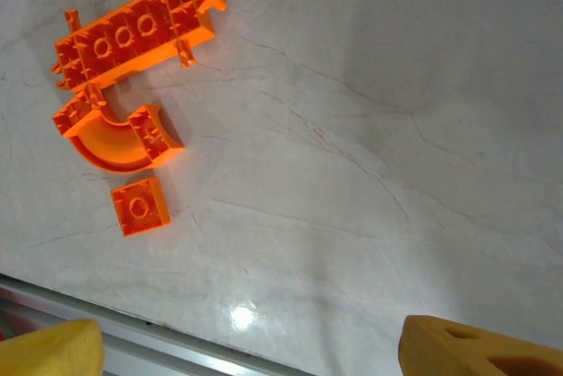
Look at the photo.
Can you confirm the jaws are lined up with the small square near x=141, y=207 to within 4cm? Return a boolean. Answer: false
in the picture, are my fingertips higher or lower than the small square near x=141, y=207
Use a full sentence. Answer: In the picture, the fingertips appear lower than the small square near x=141, y=207.
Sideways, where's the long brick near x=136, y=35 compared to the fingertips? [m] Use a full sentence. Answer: The horizontal offset in the image from the tool tip to the long brick near x=136, y=35 is 0.065m to the left.
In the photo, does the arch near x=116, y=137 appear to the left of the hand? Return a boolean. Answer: true
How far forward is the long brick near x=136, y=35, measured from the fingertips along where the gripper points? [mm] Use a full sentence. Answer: Measured along the approach axis, the fingertips are short of the long brick near x=136, y=35 by 170mm.
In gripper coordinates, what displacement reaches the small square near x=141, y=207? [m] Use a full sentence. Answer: Using the gripper's own axes, the move from the fingertips to the small square near x=141, y=207 is 0.067m to the left, 0.044m down and 0.148m forward.
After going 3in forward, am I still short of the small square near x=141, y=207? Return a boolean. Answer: true
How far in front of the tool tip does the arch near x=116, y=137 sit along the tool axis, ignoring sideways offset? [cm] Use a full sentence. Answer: Measured along the approach axis, the fingertips are short of the arch near x=116, y=137 by 16.7cm.
